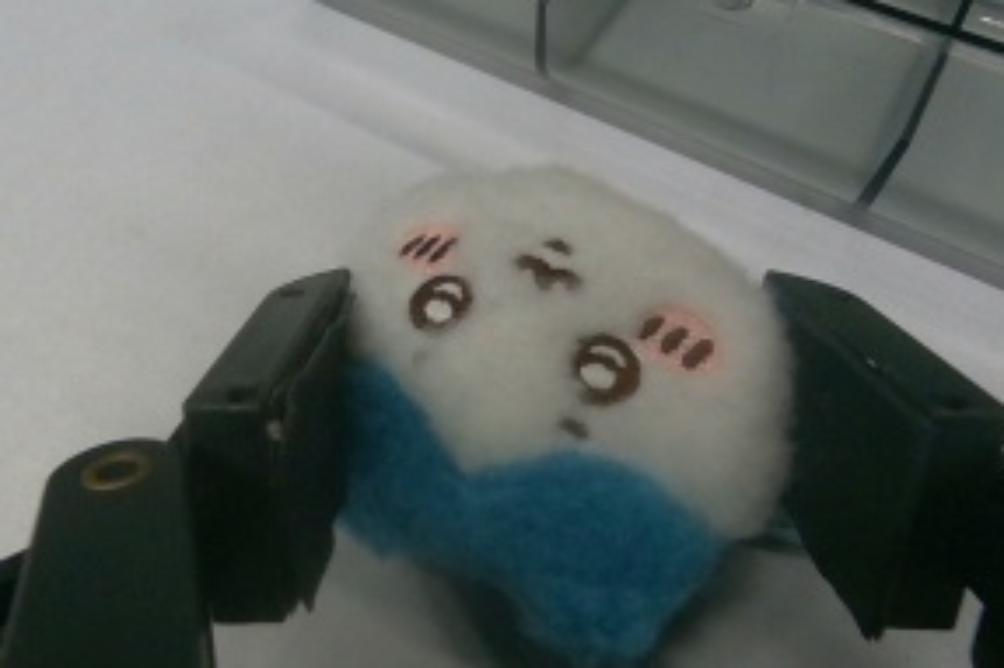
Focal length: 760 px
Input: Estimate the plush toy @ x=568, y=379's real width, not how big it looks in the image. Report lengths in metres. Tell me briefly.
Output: The breadth of the plush toy @ x=568, y=379 is about 0.049 m.
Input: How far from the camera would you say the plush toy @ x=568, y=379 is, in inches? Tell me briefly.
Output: The z-distance from the camera to the plush toy @ x=568, y=379 is 2.9 in.
